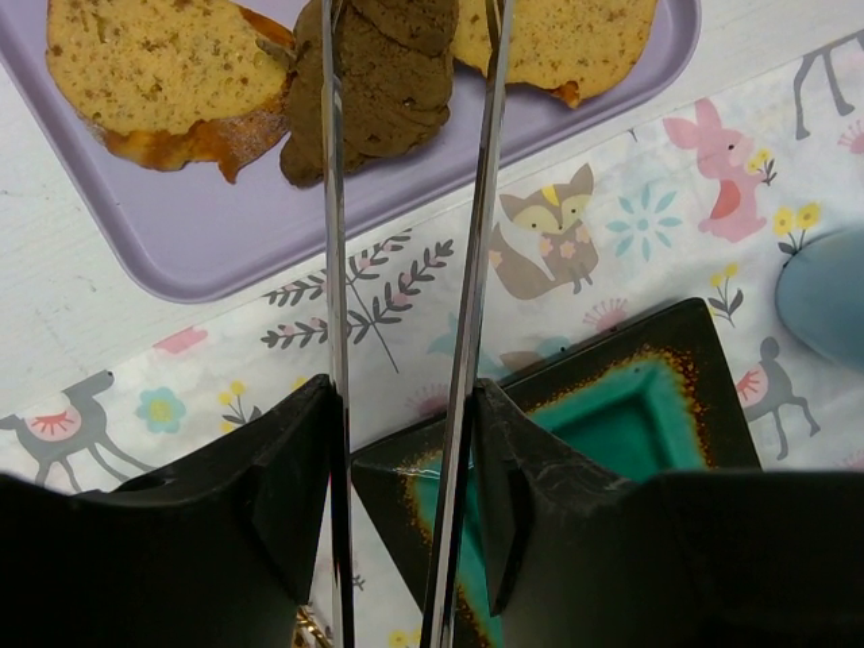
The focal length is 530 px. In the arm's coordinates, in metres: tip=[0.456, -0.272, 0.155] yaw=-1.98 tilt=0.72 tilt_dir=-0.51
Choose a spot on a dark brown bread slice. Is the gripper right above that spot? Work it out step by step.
Dark brown bread slice: at (385, 80)
Where the gripper would land: (391, 316)
Gap right in the picture: about -0.002 m
Gap up in the picture: about 0.104 m
Picture right, in the arm's axes = (cos(yaw), sin(yaw)) = (cos(-1.98), sin(-1.98)) = (-0.398, -0.917)
Picture up, in the arm's axes = (-sin(yaw), cos(yaw)) = (0.917, -0.398)
Move = gap right * picture right + gap up * picture up = -0.002 * (-0.398, -0.917) + 0.104 * (0.917, -0.398) = (0.096, -0.040) m
New position = tip + move = (0.456, -0.272) + (0.096, -0.040) = (0.552, -0.312) m
Distance to move = sqrt(0.096^2 + (-0.040)^2) = 0.104 m
Lined up (within 0.02 m)? 0.104 >= 0.02, so no
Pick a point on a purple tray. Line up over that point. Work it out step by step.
Purple tray: at (203, 245)
Where the gripper would land: (391, 316)
Gap right in the picture: about -0.095 m
Gap up in the picture: about 0.038 m
Picture right, in the arm's axes = (cos(yaw), sin(yaw)) = (cos(-1.98), sin(-1.98)) = (-0.398, -0.917)
Picture up, in the arm's axes = (-sin(yaw), cos(yaw)) = (0.917, -0.398)
Move = gap right * picture right + gap up * picture up = -0.095 * (-0.398, -0.917) + 0.038 * (0.917, -0.398) = (0.073, 0.072) m
New position = tip + move = (0.456, -0.272) + (0.073, 0.072) = (0.529, -0.200) m
Distance to move = sqrt(0.073^2 + 0.072^2) = 0.103 m
Lined up before the move (within 0.02 m)? 0.103 >= 0.02, so no
